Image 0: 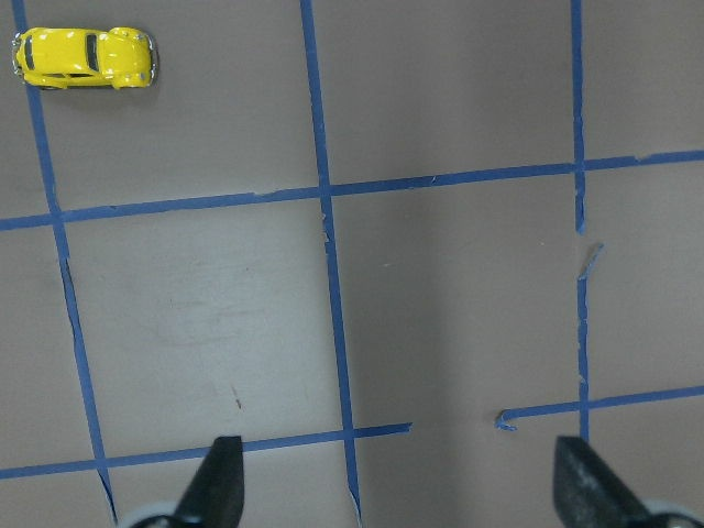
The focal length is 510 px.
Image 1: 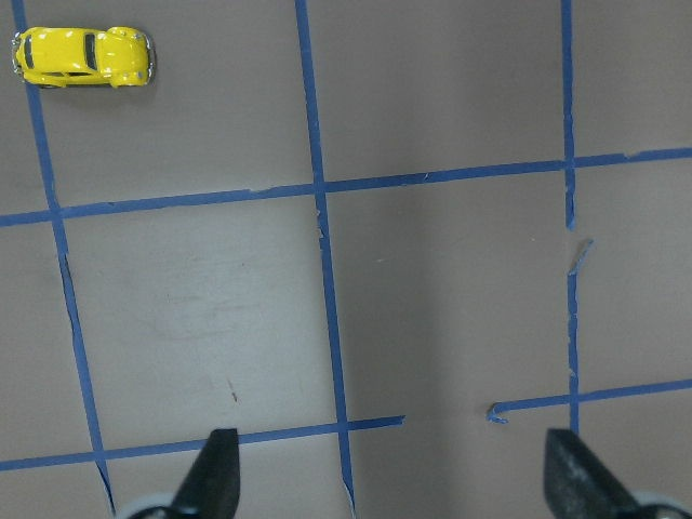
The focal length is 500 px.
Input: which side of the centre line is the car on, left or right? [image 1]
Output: left
